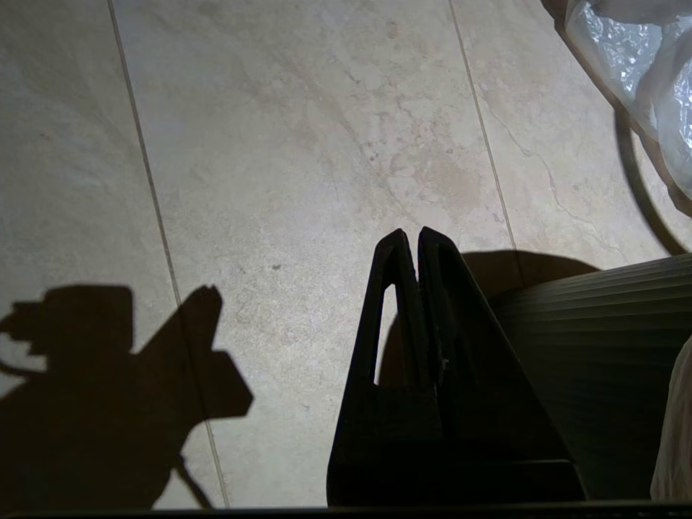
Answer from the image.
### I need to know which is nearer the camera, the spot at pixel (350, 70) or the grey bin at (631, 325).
the grey bin at (631, 325)

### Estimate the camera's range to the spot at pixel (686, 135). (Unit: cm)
47.7 cm

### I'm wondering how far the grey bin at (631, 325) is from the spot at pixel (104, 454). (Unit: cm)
34.3 cm

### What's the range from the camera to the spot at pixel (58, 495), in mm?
310 mm

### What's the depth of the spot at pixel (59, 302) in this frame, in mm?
325 mm

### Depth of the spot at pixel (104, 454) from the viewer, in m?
0.320 m

